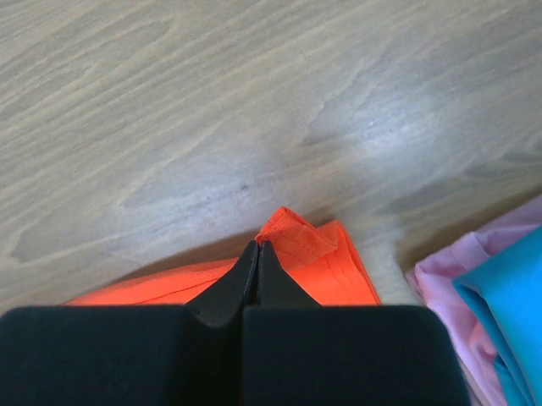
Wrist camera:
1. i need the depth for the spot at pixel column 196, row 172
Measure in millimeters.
223
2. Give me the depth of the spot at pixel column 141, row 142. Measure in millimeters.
227
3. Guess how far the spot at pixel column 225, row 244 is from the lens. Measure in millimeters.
227
